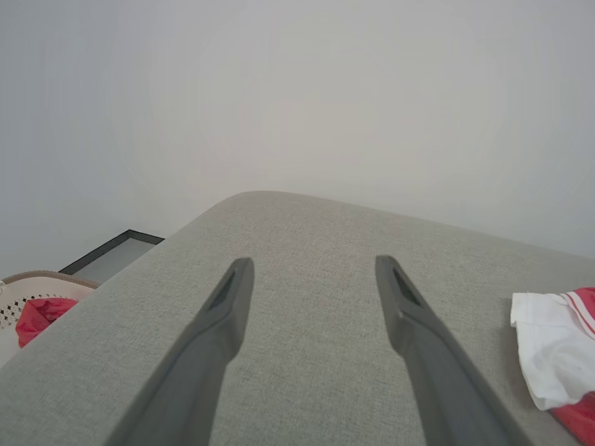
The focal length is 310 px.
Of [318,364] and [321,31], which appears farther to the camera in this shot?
[321,31]

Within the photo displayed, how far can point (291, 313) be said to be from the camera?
27.5cm

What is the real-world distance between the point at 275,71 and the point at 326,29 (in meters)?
0.126

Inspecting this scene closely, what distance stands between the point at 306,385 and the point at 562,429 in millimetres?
176

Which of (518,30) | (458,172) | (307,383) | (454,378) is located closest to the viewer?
(454,378)

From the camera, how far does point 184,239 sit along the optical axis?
1.303 ft

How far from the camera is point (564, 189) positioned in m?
0.546

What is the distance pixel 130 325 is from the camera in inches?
10.99

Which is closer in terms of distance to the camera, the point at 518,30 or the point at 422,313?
the point at 422,313

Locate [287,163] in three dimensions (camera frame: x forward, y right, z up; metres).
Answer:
(0.695, -0.022, 0.135)

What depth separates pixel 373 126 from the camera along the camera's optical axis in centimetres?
59.8

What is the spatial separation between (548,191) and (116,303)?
726 mm

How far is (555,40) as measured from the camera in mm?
441

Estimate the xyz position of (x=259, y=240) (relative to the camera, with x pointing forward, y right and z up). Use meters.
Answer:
(0.384, -0.046, -0.022)

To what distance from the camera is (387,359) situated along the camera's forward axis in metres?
0.233

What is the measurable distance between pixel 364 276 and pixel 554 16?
52.0cm

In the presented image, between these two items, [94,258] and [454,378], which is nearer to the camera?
[454,378]

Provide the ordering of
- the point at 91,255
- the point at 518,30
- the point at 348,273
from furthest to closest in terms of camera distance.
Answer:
the point at 91,255 → the point at 518,30 → the point at 348,273

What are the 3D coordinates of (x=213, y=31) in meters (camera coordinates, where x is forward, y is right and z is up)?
(0.589, -0.163, 0.372)

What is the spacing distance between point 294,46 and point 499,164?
0.452m

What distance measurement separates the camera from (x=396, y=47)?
516 mm

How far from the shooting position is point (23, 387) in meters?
0.237

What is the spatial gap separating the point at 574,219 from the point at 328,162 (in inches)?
20.27
